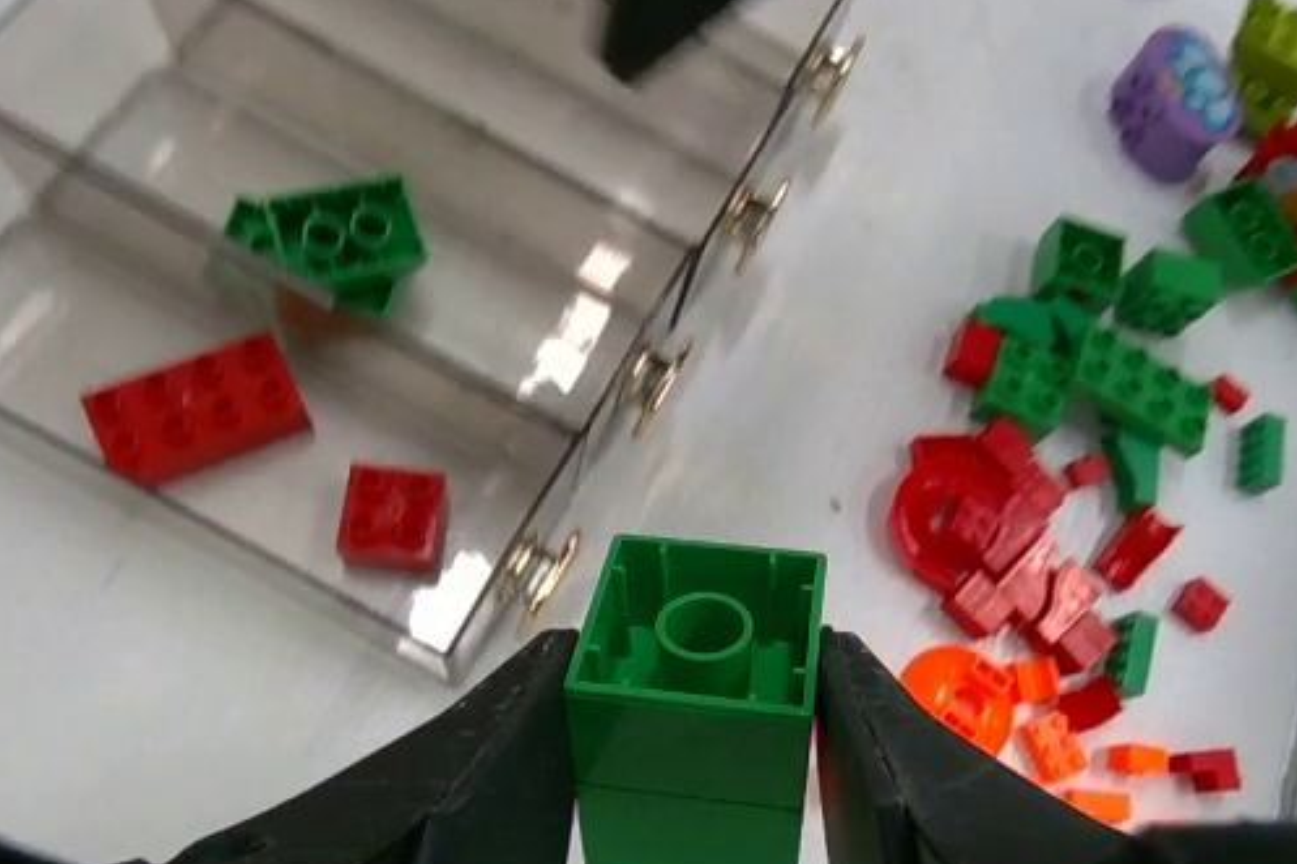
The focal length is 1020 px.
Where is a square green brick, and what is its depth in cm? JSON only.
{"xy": [695, 687], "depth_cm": 13.5}
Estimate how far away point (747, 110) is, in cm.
44.3
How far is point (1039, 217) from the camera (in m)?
0.459
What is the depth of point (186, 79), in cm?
39.3
